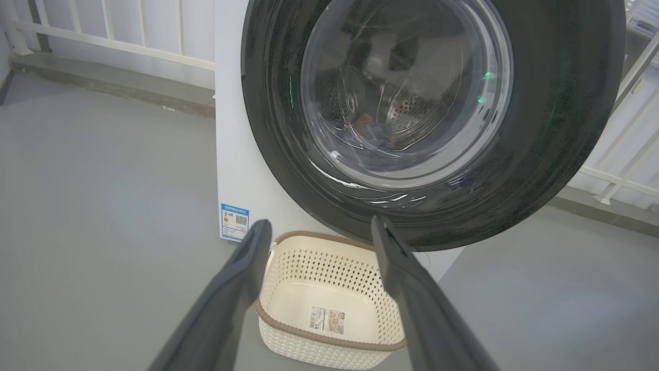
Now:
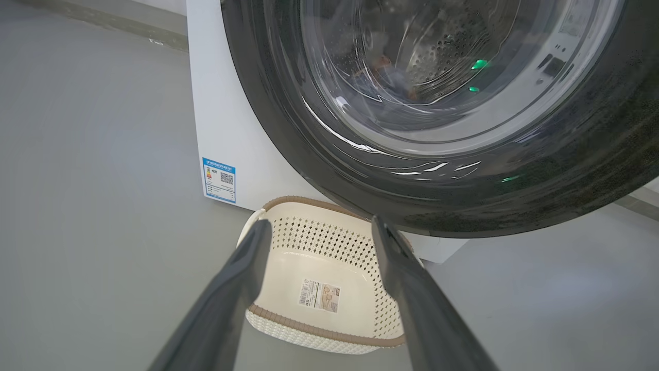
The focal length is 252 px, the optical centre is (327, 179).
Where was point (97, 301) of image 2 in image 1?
[131, 334]
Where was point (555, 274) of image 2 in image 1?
[545, 289]
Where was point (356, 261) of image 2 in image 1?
[357, 287]
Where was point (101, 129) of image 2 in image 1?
[126, 185]
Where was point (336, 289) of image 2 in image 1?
[342, 314]
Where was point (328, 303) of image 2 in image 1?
[335, 326]
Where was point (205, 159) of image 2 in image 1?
[223, 205]
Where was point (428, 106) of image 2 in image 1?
[402, 151]
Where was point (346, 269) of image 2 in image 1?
[350, 295]
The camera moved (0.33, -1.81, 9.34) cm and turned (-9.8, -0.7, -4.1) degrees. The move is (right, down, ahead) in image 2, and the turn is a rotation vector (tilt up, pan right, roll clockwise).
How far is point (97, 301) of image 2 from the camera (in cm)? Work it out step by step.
Same point in image 1: (131, 334)
Lens distortion: too large to triangulate
Depth by eye ≈ 37.5 cm
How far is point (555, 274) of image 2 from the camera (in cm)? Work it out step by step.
Same point in image 1: (545, 289)
Lens distortion: too large to triangulate
Depth by eye ≈ 68.5 cm
